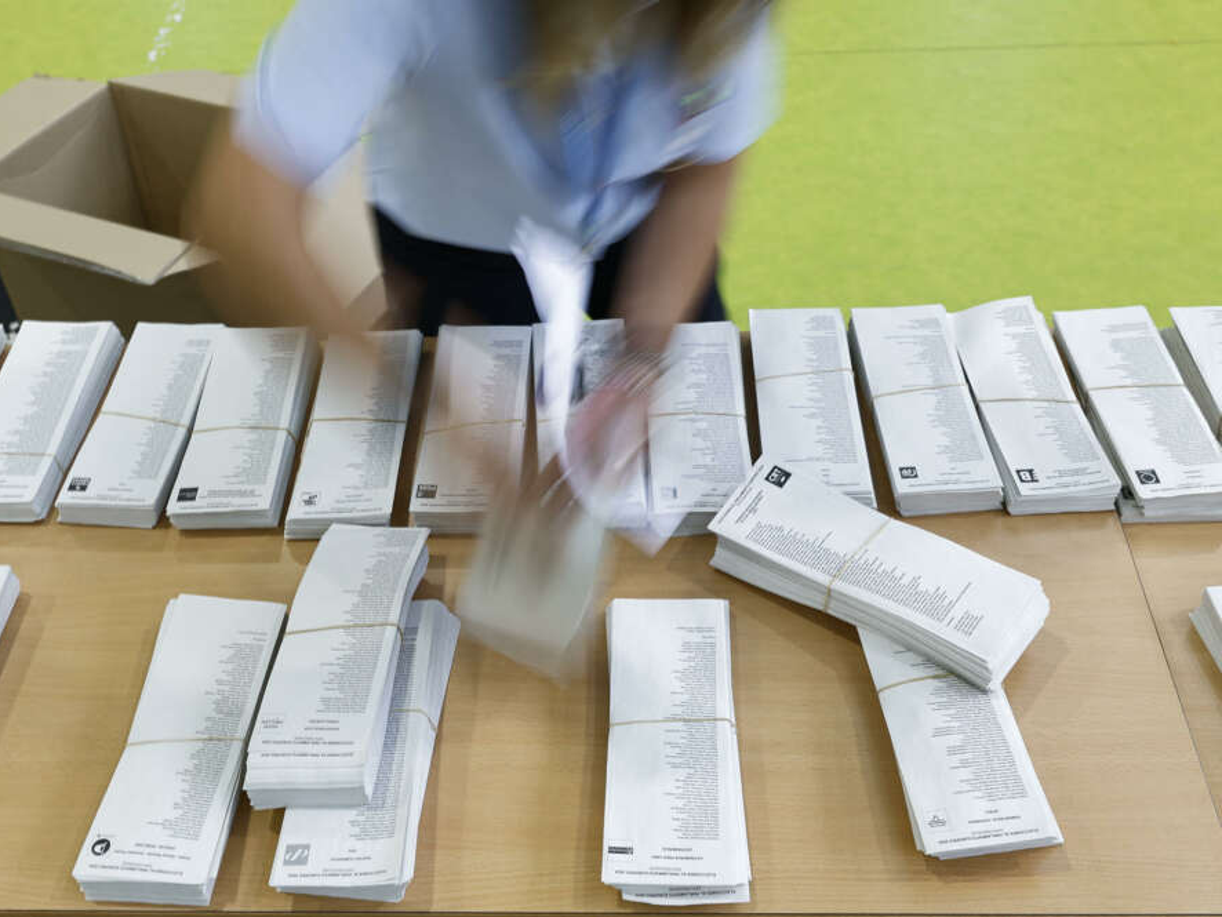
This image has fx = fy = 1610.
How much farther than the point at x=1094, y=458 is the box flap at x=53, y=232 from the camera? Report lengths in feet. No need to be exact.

Roughly 1 ft farther from the camera.

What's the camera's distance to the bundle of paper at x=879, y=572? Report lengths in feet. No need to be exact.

Depth: 5 ft.

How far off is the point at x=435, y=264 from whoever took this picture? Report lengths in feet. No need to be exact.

5 ft.

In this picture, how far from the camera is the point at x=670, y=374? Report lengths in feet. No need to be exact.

Roughly 5 ft.

